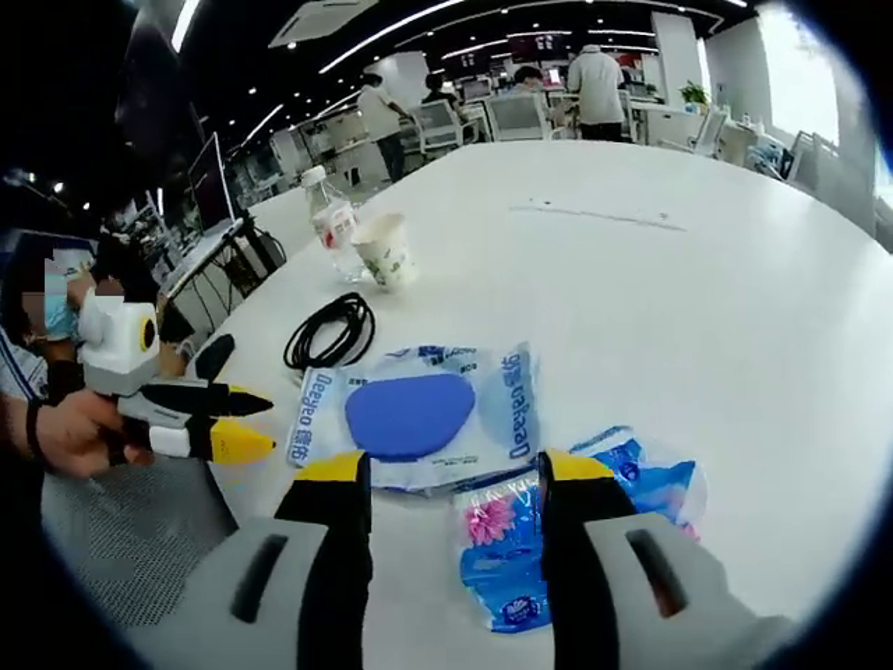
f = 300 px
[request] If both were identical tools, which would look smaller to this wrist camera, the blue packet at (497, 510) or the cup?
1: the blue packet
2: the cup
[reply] 2
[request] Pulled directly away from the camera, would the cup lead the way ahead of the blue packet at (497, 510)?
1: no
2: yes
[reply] 2
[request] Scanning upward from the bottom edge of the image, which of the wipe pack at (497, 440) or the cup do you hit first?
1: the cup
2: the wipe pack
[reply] 2
